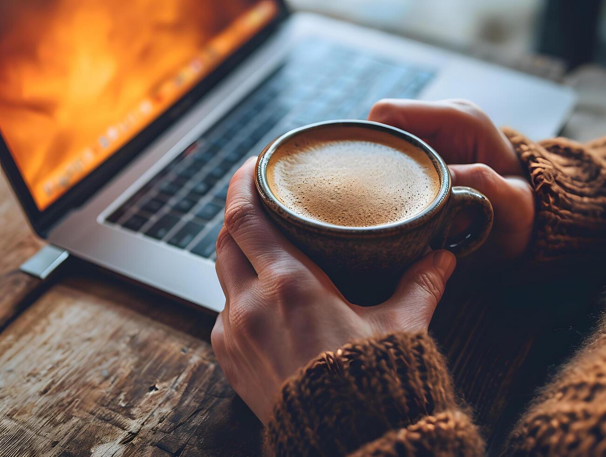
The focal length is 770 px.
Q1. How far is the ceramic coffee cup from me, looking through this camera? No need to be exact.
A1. The estimated depth of the ceramic coffee cup from the camera is 325 mm.

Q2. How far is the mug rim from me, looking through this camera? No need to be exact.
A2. The estimated depth of the mug rim from the camera is 321 mm.

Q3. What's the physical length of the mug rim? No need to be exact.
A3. Based on the photo, the length of the mug rim is estimated at 88 mm.

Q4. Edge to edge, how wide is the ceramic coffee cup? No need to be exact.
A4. The width of the ceramic coffee cup is 97 mm.

